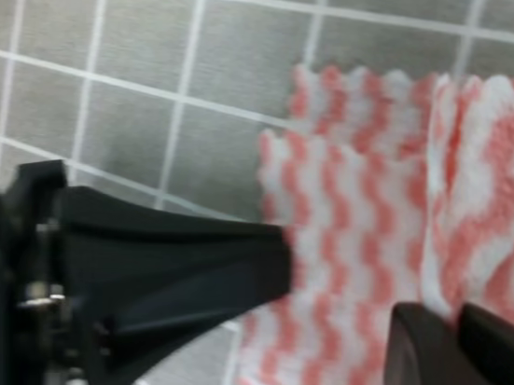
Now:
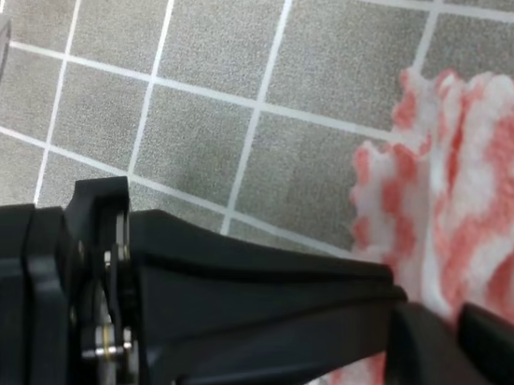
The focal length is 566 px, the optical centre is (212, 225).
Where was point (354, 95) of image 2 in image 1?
[258, 89]
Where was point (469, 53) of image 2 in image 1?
[348, 51]
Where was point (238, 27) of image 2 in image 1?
[160, 28]
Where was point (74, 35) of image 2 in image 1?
[18, 36]
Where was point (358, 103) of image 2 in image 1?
[262, 95]
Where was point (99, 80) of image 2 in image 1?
[42, 77]
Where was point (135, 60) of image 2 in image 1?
[73, 58]
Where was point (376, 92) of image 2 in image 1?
[275, 86]
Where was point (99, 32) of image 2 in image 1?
[40, 32]
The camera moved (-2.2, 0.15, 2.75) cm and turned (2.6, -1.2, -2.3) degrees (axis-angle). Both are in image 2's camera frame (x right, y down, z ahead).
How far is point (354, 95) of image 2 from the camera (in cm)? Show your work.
In image 1: (258, 89)
Lens distortion: small
Without the rotation = (258, 89) rotated by (-2.6, 1.2, 2.3) degrees = (274, 118)
Shift in x = 274 - 354 = -80 px
Pixels from centre = 274 - 212 = 62 px
Depth = (focal length * move right - pixels from centre * move ahead) / shift = (566 * (-2.2) - 62 * 2.75) / (-80) = (-1245.2 - 170.5) / (-80) = -1415.7 / (-80) = 17.7 cm
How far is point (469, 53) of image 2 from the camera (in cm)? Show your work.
In image 1: (348, 51)
Lens distortion: small
Without the rotation = (348, 51) rotated by (-2.6, 1.2, 2.3) degrees = (365, 84)
Shift in x = 365 - 469 = -104 px
Pixels from centre = 365 - 212 = 153 px
Depth = (focal length * move right - pixels from centre * move ahead) / shift = (566 * (-2.2) - 153 * 2.75) / (-104) = (-1245.2 - 420.75) / (-104) = -1665.95 / (-104) = 16.0 cm
